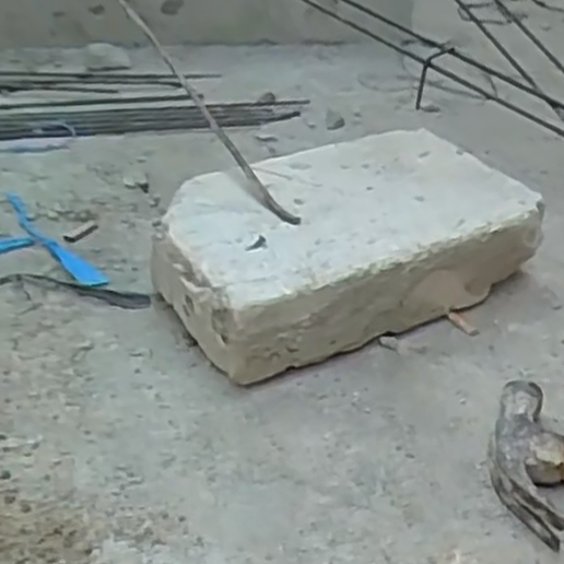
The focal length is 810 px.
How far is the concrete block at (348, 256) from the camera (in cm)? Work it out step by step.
Edges: (163, 300), (521, 182)
Actual size ~ 32.3 cm
Apparent size = sqrt((521 - 163)**2 + (300 - 182)**2) = 377 px
Depth = focal length * actual size / apparent size = 810 * 32.3 / 377 = 69.4 cm
